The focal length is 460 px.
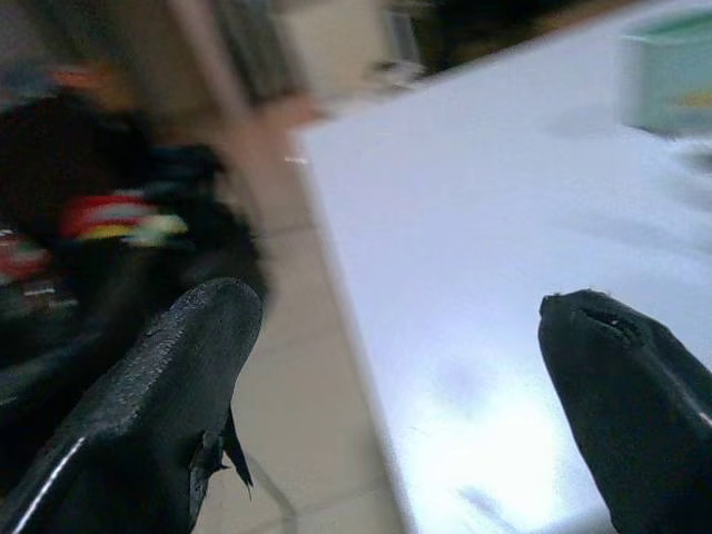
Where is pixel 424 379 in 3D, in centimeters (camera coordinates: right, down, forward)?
(3.4, 6.3, 25.2)

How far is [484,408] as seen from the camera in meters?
0.228

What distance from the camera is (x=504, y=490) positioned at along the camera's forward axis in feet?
0.636

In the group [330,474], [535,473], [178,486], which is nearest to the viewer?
[178,486]

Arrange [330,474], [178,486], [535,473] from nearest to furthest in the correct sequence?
[178,486] < [535,473] < [330,474]

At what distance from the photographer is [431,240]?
0.357 m

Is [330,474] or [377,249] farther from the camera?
[330,474]

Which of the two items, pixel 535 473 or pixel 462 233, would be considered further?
pixel 462 233

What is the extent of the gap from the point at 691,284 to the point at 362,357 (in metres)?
0.190

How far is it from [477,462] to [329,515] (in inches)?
29.60

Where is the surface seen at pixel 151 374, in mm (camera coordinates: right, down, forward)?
(-30, 15, 63)

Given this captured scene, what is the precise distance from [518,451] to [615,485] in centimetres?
14.1

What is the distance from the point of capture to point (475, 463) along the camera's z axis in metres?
0.207

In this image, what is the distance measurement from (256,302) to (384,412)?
15.9 cm

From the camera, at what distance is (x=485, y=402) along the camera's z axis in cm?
23.0

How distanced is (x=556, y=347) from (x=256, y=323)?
0.066 meters

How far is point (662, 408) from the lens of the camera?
66mm

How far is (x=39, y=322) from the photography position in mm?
1024

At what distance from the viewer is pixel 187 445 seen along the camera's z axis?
67mm

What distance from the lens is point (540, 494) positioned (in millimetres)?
188

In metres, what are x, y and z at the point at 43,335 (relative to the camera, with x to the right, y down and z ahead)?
(-0.694, 0.149, 0.976)

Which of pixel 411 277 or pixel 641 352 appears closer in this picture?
pixel 641 352
